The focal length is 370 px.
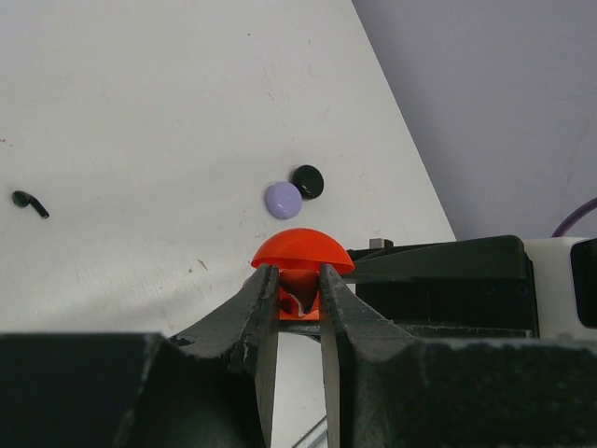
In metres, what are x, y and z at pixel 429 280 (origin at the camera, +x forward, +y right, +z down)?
(0.187, 0.067, 0.027)

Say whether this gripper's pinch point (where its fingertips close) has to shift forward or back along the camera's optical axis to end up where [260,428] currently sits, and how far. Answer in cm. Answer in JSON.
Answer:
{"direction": "back", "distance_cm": 6.0}

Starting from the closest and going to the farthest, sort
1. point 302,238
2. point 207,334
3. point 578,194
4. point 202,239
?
1. point 207,334
2. point 302,238
3. point 202,239
4. point 578,194

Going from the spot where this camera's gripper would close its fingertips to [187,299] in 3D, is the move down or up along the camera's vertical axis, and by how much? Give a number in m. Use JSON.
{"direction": "down", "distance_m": 0.058}

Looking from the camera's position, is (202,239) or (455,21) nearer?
(202,239)

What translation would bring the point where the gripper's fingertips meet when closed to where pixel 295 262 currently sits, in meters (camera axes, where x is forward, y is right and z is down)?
(0.004, -0.002, -0.003)

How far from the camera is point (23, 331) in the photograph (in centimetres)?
30.4

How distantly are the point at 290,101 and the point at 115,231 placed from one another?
0.311 metres

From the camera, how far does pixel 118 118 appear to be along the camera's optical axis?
39.0 centimetres

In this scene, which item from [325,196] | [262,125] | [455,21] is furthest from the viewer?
[455,21]

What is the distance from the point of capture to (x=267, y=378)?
0.343 feet

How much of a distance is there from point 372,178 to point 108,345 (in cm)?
59.4

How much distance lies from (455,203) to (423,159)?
0.357 ft

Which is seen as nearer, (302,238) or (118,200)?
(302,238)

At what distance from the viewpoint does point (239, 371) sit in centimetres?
6.2

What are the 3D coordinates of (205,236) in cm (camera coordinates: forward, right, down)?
(41.5, -10.6, 1.0)

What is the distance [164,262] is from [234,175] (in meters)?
0.139

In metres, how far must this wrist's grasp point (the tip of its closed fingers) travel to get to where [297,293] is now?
0.009

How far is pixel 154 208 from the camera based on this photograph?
39.0 centimetres

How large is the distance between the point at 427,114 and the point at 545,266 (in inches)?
22.88

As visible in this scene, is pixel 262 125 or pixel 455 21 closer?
pixel 262 125

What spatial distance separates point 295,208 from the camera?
1.563ft

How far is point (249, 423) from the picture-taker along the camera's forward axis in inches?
2.90

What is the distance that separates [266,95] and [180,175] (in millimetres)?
184

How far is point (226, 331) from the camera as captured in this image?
0.080 meters

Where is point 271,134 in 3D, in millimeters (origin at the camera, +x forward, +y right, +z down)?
(504, -37, -128)

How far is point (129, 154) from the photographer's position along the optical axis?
15.28 inches
